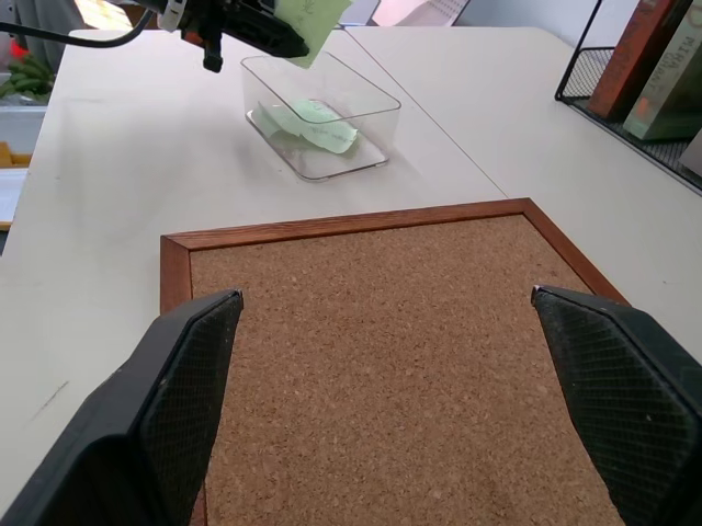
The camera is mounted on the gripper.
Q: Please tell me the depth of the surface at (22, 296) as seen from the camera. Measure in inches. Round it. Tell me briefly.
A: Relative to the camera, the surface at (22, 296) sits at a depth of 10 inches.
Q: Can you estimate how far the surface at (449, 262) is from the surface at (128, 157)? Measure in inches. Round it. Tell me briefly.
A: distance from the surface at (128, 157) to the surface at (449, 262) is roughly 11 inches
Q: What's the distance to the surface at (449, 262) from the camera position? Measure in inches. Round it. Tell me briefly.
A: Measured from the camera, the surface at (449, 262) is 12 inches away.
